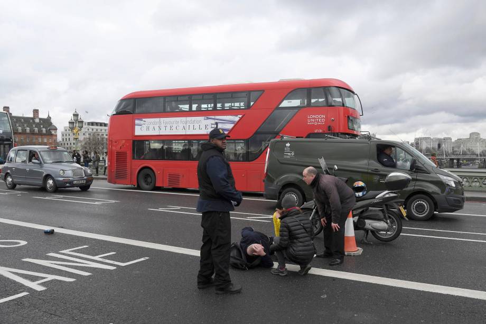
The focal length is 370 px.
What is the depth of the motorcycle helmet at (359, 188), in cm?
723.4
